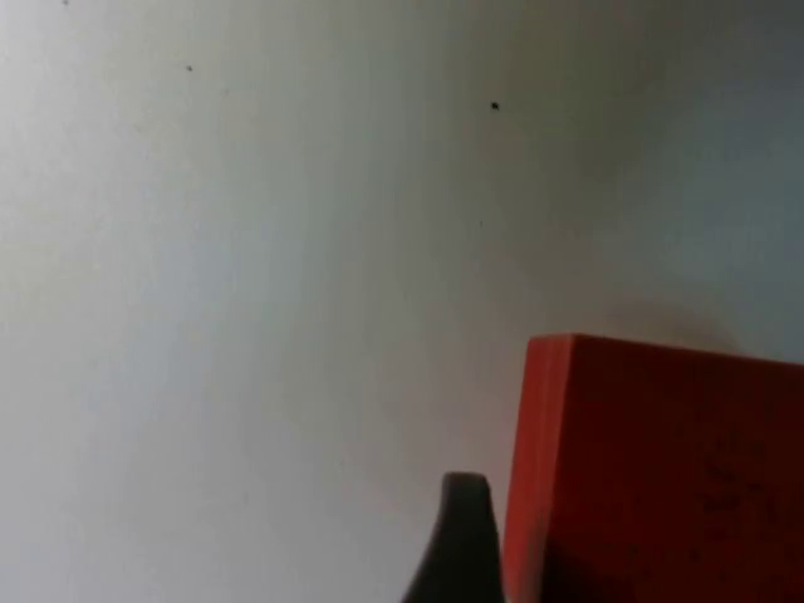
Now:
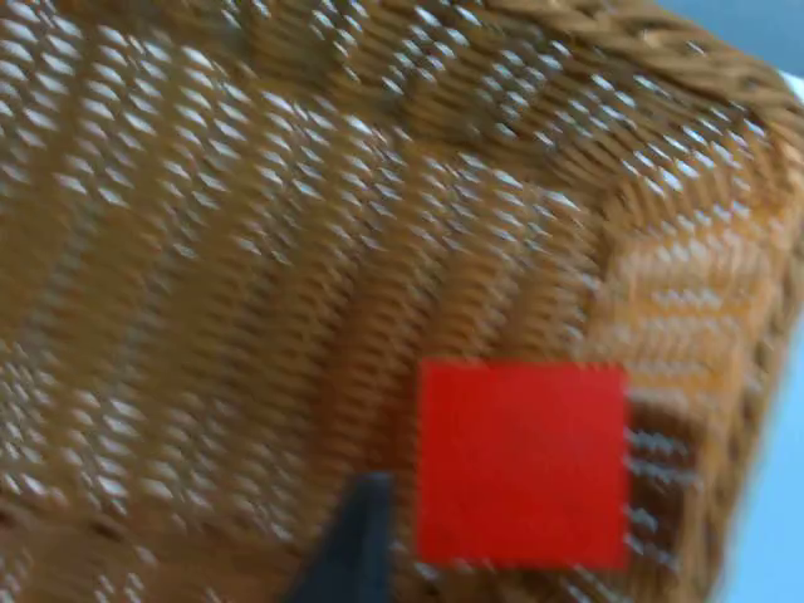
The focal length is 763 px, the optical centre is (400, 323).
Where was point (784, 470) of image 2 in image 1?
out of view
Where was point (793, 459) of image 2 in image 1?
out of view
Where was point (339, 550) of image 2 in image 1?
on the gripper
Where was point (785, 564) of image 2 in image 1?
out of view
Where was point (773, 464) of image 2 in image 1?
out of view
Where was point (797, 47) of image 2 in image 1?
out of view
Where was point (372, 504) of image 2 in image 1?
on the gripper
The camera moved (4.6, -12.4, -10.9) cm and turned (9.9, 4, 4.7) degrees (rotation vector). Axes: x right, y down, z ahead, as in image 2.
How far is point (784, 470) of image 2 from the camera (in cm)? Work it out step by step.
Match in image 1: out of view, so can't triangulate
Estimated depth ≈ 30.0 cm
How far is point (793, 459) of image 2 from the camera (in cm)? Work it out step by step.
Match in image 1: out of view, so can't triangulate
Estimated depth ≈ 30.1 cm
